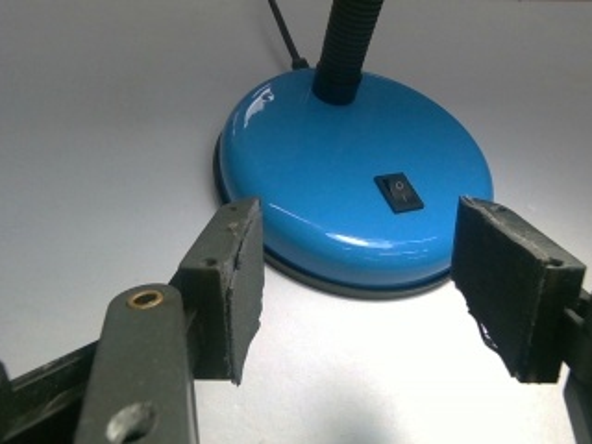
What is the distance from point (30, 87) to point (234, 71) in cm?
10.9

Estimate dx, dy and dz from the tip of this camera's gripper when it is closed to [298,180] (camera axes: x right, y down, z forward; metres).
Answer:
(-0.015, -0.020, 0.061)

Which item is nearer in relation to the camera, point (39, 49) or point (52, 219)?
point (52, 219)

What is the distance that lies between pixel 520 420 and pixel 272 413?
9.2cm

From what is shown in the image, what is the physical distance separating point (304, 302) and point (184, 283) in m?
0.095

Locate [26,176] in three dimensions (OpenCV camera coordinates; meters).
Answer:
(-0.117, -0.020, 0.181)

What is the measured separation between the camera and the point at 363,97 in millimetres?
215

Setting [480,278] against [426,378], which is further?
[426,378]

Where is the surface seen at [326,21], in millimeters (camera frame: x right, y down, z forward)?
(24, -157, 313)

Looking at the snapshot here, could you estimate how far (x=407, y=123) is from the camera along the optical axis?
8.12 inches

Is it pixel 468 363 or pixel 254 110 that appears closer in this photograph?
pixel 468 363

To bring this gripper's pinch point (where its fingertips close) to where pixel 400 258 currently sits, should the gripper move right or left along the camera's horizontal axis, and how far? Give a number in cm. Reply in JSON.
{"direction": "right", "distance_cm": 2.6}

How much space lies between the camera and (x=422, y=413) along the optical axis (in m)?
0.141

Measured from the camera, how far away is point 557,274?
0.068 meters

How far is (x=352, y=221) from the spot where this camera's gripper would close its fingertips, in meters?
0.053

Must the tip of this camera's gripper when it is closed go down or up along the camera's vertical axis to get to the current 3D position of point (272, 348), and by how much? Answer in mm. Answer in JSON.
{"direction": "down", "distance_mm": 45}

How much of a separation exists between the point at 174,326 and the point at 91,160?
158mm

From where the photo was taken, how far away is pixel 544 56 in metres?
0.340

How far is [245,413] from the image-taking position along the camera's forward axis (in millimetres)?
134

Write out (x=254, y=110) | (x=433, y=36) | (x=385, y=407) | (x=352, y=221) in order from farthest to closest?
(x=433, y=36), (x=254, y=110), (x=352, y=221), (x=385, y=407)

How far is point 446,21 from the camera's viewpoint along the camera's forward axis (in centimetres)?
34.9

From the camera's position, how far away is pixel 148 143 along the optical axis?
0.204m

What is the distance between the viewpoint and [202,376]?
3.00 inches

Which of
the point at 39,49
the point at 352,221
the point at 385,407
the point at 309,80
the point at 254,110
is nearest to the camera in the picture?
the point at 385,407

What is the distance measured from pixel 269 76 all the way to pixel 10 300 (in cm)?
18.2

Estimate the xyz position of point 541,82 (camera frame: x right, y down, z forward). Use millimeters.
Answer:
(197, -112, 310)

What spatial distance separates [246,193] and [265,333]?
0.188 feet
